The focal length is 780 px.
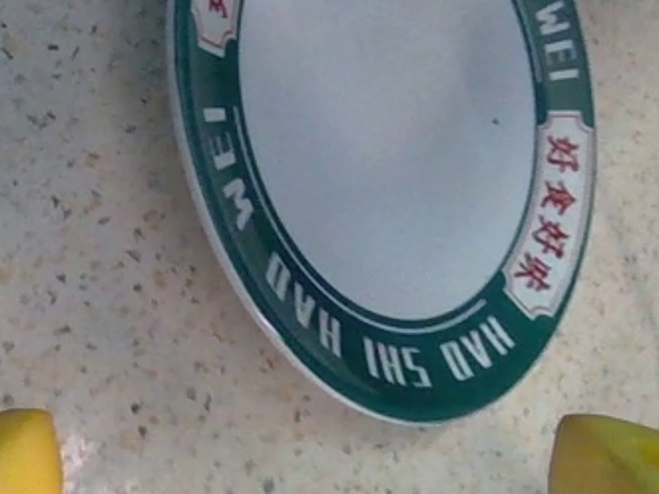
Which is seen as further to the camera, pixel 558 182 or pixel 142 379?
pixel 558 182

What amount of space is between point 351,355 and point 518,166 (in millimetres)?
107

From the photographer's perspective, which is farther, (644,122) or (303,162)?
(644,122)

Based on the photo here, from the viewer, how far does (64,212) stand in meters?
0.16

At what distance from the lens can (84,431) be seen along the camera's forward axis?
15.9cm

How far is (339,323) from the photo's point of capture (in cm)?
19.8

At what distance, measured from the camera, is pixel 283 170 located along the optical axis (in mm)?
196

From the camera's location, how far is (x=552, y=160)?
0.27 metres

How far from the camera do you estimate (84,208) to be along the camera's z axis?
0.522 feet

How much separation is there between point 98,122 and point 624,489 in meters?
0.12

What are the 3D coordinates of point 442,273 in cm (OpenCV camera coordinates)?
(3.4, 0.8, 23.9)

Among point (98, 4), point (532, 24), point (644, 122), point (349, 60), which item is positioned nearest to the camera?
point (98, 4)

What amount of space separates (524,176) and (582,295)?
6.9 centimetres

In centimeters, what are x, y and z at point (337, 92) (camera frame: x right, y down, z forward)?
(0.2, -4.3, 21.4)

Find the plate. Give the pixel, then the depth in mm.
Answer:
(383, 92), 228 mm

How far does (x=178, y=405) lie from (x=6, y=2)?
9.3cm

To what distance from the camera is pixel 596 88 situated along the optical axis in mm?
326

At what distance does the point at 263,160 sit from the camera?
0.616ft
